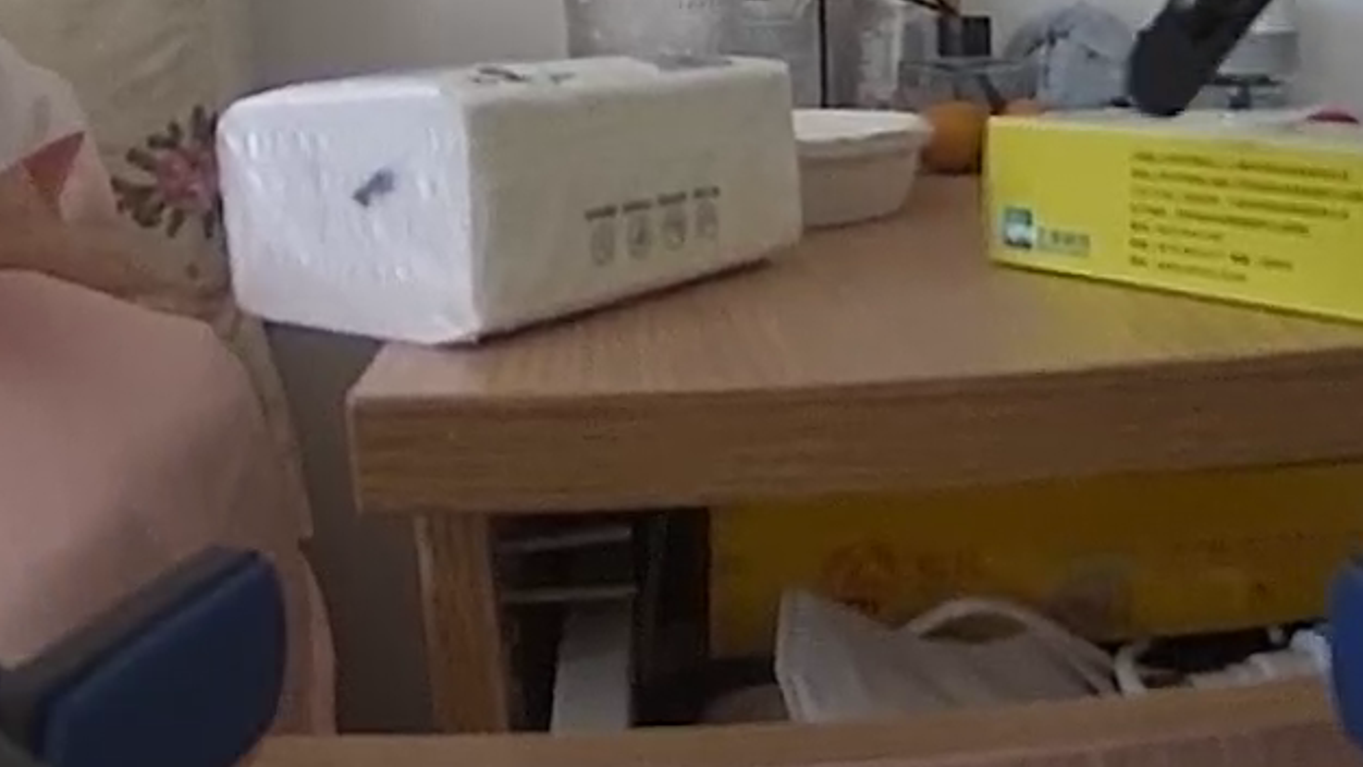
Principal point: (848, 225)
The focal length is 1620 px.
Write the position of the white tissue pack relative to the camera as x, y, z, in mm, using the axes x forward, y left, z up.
346, 73, -3
